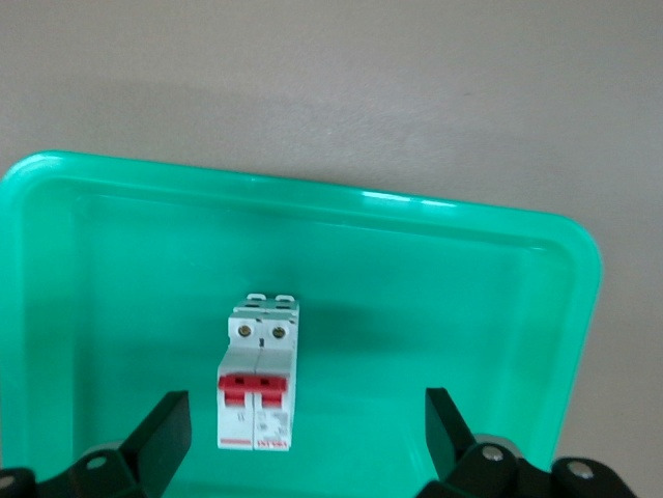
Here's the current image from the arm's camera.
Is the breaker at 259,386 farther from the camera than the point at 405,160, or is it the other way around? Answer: point at 405,160
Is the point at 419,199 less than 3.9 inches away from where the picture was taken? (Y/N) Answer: N.
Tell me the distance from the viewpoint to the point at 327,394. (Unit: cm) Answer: 26.1
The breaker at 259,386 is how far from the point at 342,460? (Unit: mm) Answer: 127
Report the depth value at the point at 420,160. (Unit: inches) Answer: 9.2
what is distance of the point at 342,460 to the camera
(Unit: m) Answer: 0.271
